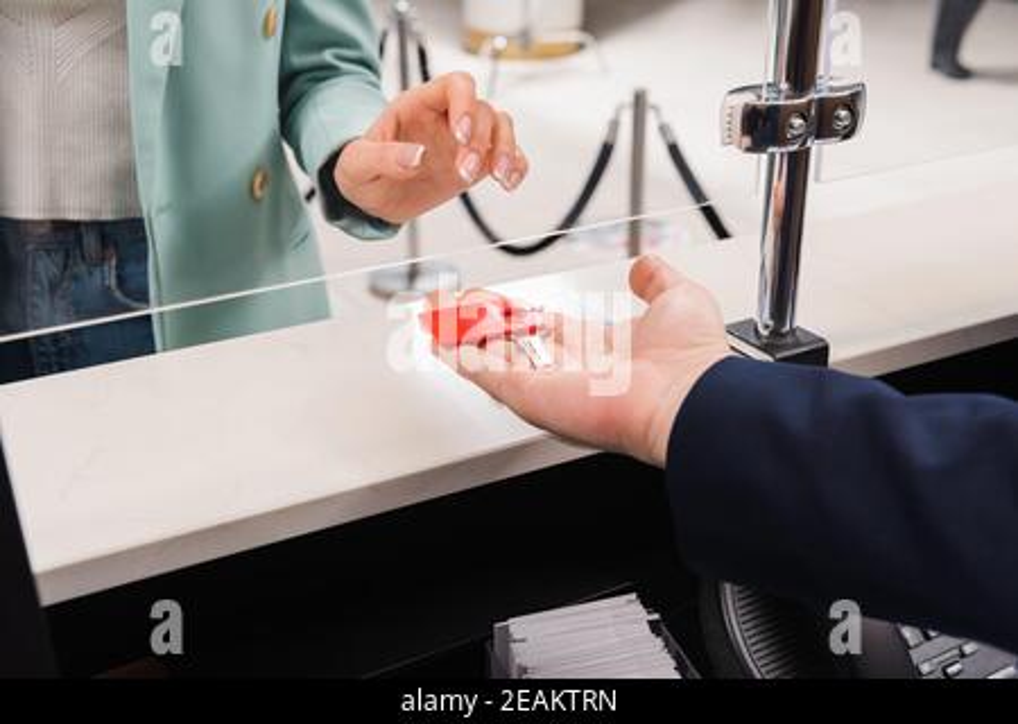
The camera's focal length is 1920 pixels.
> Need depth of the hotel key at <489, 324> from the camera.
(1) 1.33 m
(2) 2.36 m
1
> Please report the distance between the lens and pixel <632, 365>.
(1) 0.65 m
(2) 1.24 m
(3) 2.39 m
2
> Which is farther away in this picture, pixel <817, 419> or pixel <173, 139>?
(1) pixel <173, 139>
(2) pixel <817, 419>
1
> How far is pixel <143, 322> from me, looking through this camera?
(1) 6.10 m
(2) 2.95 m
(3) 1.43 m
3
